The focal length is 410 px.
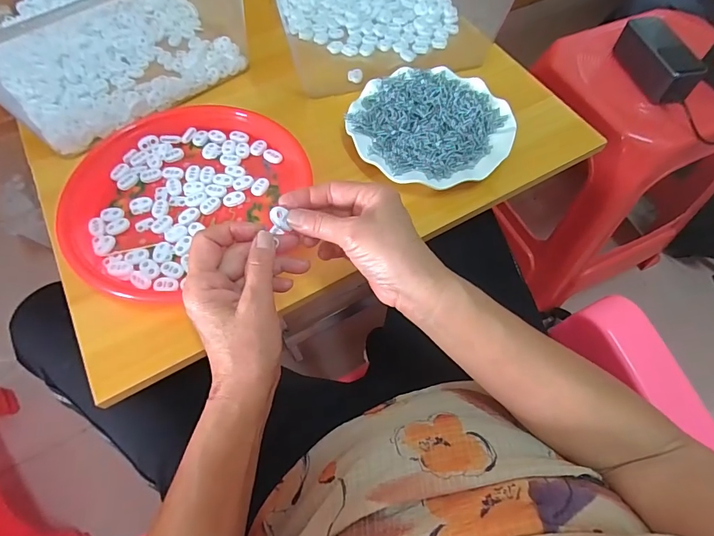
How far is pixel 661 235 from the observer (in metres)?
0.819

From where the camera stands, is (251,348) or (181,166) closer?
(251,348)

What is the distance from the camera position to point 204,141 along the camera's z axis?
480 millimetres

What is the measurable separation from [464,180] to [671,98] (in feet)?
1.191

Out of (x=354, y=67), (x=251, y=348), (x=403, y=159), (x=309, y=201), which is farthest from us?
(x=354, y=67)

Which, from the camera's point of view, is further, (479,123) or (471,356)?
(479,123)

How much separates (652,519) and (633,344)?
158 millimetres

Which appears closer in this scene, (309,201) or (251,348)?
(251,348)

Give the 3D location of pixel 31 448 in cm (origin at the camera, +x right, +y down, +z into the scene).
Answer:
(-63.7, 35.5, 85.1)

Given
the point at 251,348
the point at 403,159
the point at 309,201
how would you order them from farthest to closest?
the point at 403,159
the point at 309,201
the point at 251,348

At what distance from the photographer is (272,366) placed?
293mm

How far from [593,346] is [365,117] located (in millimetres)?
339

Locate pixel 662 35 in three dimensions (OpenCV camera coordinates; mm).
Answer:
(419, -318, 546)

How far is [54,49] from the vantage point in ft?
1.693

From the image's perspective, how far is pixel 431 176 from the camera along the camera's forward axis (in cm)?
43.6

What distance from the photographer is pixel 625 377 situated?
36.0cm

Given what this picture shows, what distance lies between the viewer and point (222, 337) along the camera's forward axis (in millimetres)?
285

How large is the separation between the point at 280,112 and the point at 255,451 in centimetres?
39.7

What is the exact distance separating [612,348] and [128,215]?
0.487 meters

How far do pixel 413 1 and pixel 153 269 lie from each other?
0.510m

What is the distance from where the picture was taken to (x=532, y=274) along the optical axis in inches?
31.81

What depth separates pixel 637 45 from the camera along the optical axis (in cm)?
55.7

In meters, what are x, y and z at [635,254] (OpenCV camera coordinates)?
(0.644, -0.030, 0.921)
